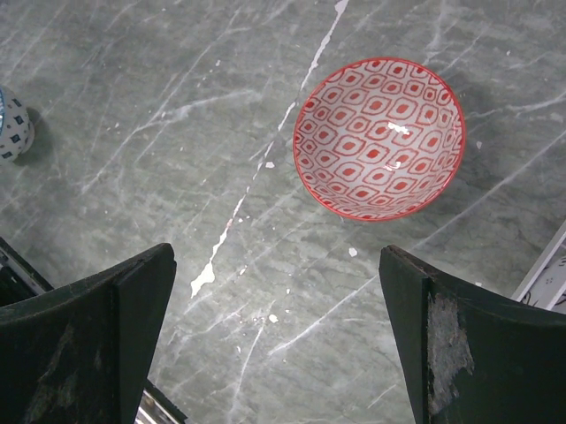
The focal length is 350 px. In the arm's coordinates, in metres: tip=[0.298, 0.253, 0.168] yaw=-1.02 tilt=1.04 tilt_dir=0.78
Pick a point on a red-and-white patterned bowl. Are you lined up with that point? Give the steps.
Red-and-white patterned bowl: pixel (380, 139)
Going straight down, the gripper lands at: (353, 249)
Error right in the picture: about 0.026 m
Error up in the picture: about 0.091 m
Picture right, in the arm's axes = (cos(yaw), sin(yaw)) = (cos(-1.02), sin(-1.02)) = (0.523, -0.852)
Picture up, in the arm's axes = (-sin(yaw), cos(yaw)) = (0.852, 0.523)
Move = error right * picture right + error up * picture up = 0.026 * (0.523, -0.852) + 0.091 * (0.852, 0.523) = (0.091, 0.025) m
Goal = tip + move = (0.298, 0.253) + (0.091, 0.025) = (0.389, 0.278) m
Distance to move = sqrt(0.091^2 + 0.025^2) = 0.094 m
Lined up (within 0.02 m)? 0.094 >= 0.02, so no
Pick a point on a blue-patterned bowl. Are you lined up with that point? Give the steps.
Blue-patterned bowl: pixel (16, 127)
Going straight down, the gripper lands at: (353, 249)
Error right in the picture: about -0.397 m
Error up in the picture: about 0.144 m
Picture right, in the arm's axes = (cos(yaw), sin(yaw)) = (cos(-1.02), sin(-1.02)) = (0.523, -0.852)
Picture up, in the arm's axes = (-sin(yaw), cos(yaw)) = (0.852, 0.523)
Move = error right * picture right + error up * picture up = -0.397 * (0.523, -0.852) + 0.144 * (0.852, 0.523) = (-0.085, 0.414) m
Goal = tip + move = (0.298, 0.253) + (-0.085, 0.414) = (0.213, 0.667) m
Distance to move = sqrt((-0.085)^2 + 0.414^2) = 0.423 m
Lined up (within 0.02 m)? 0.423 >= 0.02, so no
